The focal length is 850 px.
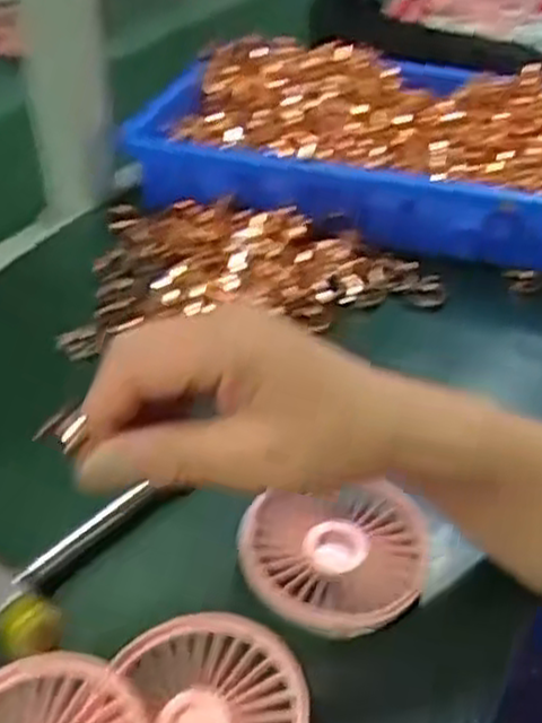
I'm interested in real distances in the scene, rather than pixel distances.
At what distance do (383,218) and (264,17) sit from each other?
520mm

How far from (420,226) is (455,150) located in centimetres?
11.2

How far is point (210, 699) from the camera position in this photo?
0.329 meters

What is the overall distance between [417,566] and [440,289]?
246 mm

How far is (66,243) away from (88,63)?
125mm

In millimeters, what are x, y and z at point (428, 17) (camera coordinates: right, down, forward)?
(193, -418, 1062)

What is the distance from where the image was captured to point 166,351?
291 mm

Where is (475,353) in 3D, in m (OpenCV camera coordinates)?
(0.134, -0.005, 0.551)

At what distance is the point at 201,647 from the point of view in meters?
0.354

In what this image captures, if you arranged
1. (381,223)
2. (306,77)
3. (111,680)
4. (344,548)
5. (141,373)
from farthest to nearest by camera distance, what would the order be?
(306,77) → (381,223) → (344,548) → (111,680) → (141,373)

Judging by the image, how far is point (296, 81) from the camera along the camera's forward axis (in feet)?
2.381

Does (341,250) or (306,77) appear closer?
(341,250)

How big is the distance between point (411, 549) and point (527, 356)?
0.660ft

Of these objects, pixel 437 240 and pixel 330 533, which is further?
pixel 437 240

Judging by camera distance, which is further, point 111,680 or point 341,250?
point 341,250

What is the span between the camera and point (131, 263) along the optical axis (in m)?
0.596

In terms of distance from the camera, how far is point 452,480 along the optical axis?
1.057ft

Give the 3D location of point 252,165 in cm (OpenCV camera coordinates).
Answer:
(-1.3, -13.8, 61.5)

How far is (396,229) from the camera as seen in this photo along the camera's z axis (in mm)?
615

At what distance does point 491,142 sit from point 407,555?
1.342 feet

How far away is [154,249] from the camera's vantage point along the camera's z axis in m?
0.615

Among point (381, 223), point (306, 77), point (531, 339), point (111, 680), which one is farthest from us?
point (306, 77)

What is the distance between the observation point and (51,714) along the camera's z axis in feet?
1.085
